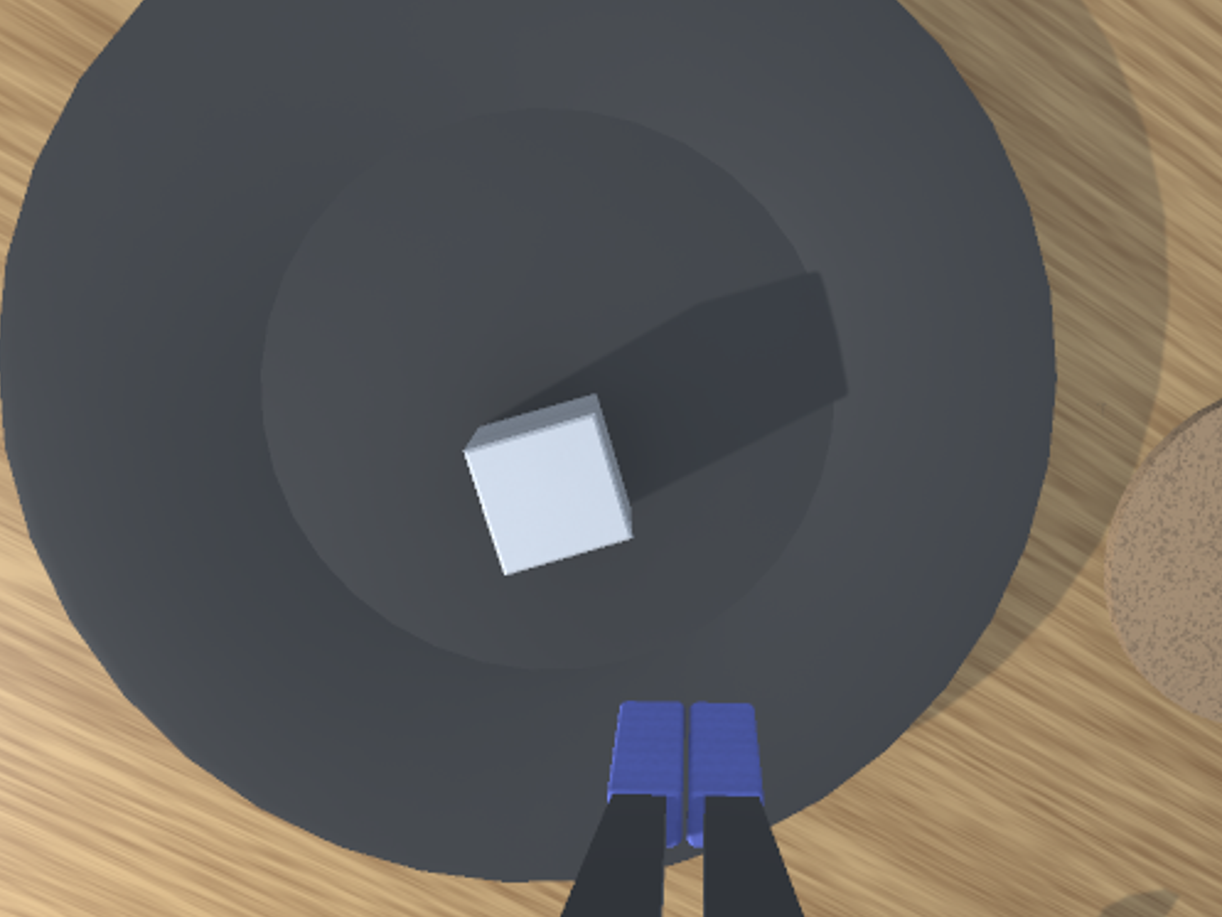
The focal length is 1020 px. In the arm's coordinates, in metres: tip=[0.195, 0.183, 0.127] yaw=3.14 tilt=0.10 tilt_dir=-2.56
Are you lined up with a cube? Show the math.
Cube: pixel (549, 485)
Going straight down, the gripper lands at: (655, 535)
Offset right in the image ≈ -0.022 m
Offset up in the image ≈ 0.019 m
Image right, in the arm's axes = (cos(yaw), sin(yaw)) = (cos(3.14), sin(3.14)) = (-1.000, 0.002)
Image up, in the arm's axes = (-sin(yaw), cos(yaw)) = (-0.002, -1.000)
Move = offset right * image right + offset up * image up = -0.022 * (-1.000, 0.002) + 0.019 * (-0.002, -1.000) = (0.022, -0.019) m
Goal = tip + move = (0.195, 0.183) + (0.022, -0.019) = (0.217, 0.164) m
Length of the move = sqrt(0.022^2 + (-0.019)^2) = 0.029 m
Lined up (within 0.02 m)? 0.029 >= 0.02, so no
